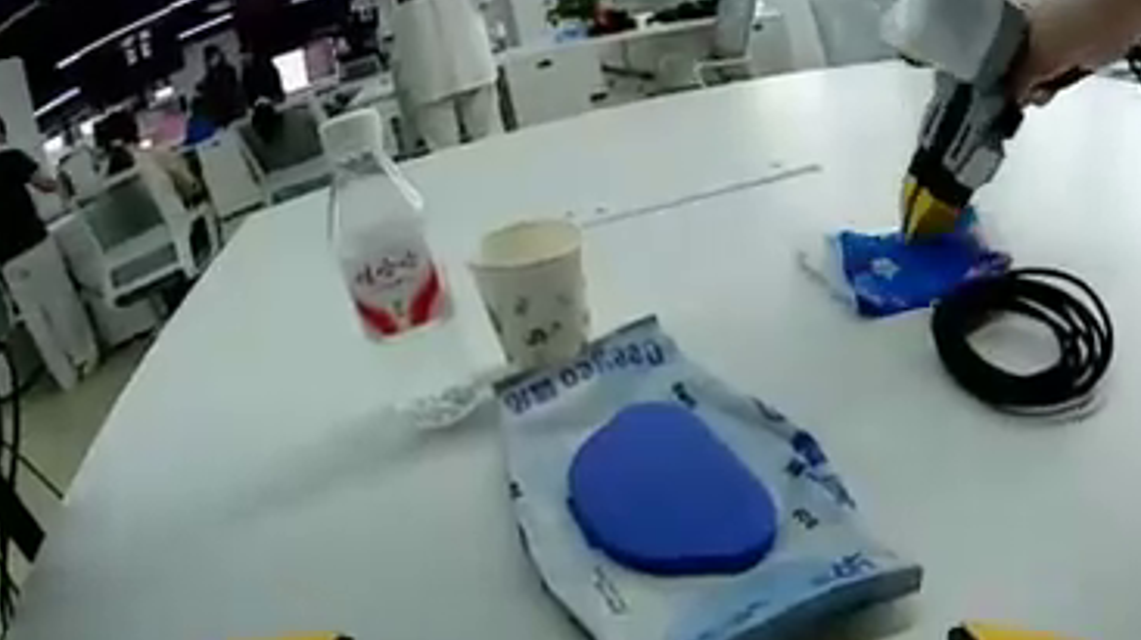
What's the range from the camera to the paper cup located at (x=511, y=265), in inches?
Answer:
12.8in.
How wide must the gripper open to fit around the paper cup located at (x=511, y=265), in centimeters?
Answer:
5.5cm.
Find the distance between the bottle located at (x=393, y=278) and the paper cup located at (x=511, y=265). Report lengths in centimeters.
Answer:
6.0cm.
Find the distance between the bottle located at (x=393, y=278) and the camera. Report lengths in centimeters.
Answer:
30.3cm.
